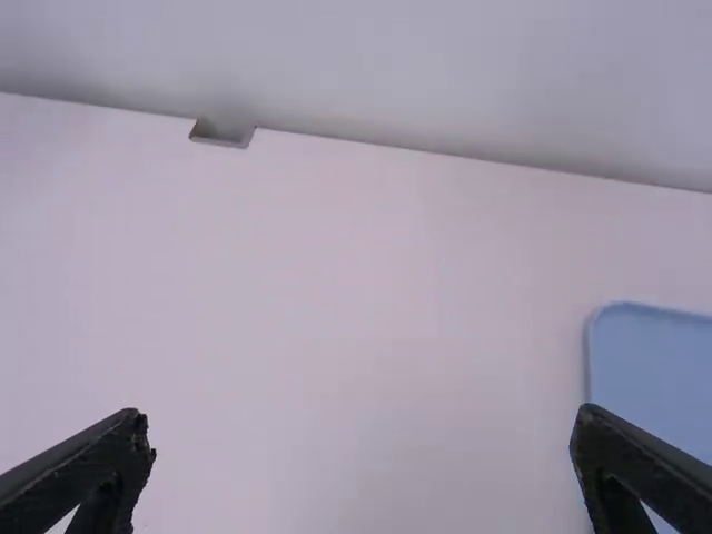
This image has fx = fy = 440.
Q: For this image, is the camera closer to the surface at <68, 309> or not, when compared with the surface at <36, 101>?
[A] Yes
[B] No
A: A
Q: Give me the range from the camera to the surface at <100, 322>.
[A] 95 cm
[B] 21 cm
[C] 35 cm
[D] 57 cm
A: C
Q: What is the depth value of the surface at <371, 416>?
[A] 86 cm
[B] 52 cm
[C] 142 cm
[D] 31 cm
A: D
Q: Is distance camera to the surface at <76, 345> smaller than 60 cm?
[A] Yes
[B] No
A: A
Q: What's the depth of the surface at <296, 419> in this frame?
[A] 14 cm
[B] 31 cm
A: B
